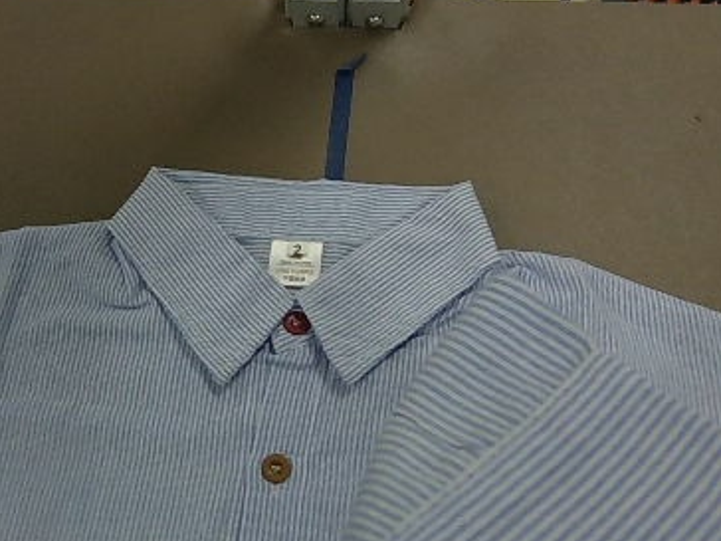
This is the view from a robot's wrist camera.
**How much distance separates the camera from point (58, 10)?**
526 mm.

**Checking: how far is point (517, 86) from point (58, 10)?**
267 mm.

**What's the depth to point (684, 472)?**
231 mm.

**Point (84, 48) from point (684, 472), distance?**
408 mm.

